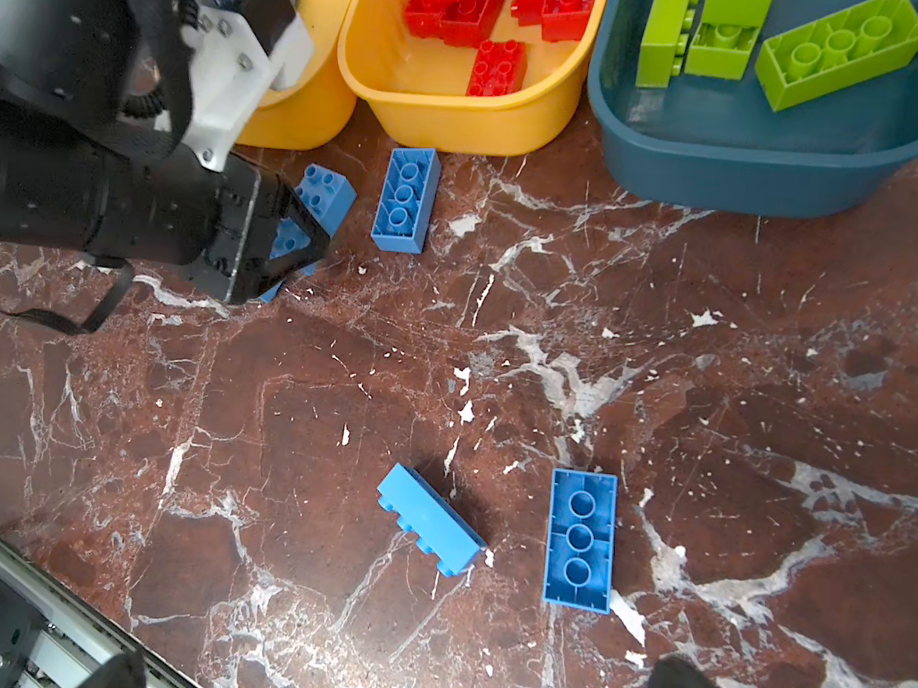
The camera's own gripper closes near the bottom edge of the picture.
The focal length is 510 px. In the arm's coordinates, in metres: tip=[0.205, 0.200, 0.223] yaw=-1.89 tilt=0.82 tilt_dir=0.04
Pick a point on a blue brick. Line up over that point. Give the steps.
Blue brick: at (409, 499)
Where the gripper would land: (516, 593)
Gap right in the picture ≈ -0.051 m
Gap up in the picture ≈ 0.047 m
Picture right, in the arm's axes = (cos(yaw), sin(yaw)) = (cos(-1.89), sin(-1.89)) = (-0.314, -0.949)
Picture up, in the arm's axes = (-sin(yaw), cos(yaw)) = (0.949, -0.314)
Move = gap right × picture right + gap up × picture up = -0.051 × (-0.314, -0.949) + 0.047 × (0.949, -0.314) = (0.061, 0.034) m
Goal = tip + move = (0.205, 0.200) + (0.061, 0.034) = (0.266, 0.234) m
Distance to move = √(0.061² + 0.034²) = 0.070 m
Lined up before the move (within 0.02 m)? 0.070 ≥ 0.02, so no
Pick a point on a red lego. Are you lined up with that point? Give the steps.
Red lego: at (500, 66)
Where the gripper would land: (516, 593)
Gap right in the picture ≈ 0.017 m (measured in the arm's xy plane; from this camera angle, the point appears left of the landing spot)
Gap up in the picture ≈ 0.310 m
Picture right, in the arm's axes = (cos(yaw), sin(yaw)) = (cos(-1.89), sin(-1.89)) = (-0.314, -0.949)
Picture up, in the arm's axes = (-sin(yaw), cos(yaw)) = (0.949, -0.314)
Move = gap right × picture right + gap up × picture up = 0.017 × (-0.314, -0.949) + 0.310 × (0.949, -0.314) = (0.289, -0.113) m
Goal = tip + move = (0.205, 0.200) + (0.289, -0.113) = (0.494, 0.087) m
Distance to move = √(0.289² + (-0.113)²) = 0.310 m
Lined up (within 0.02 m)? 0.310 ≥ 0.02, so no
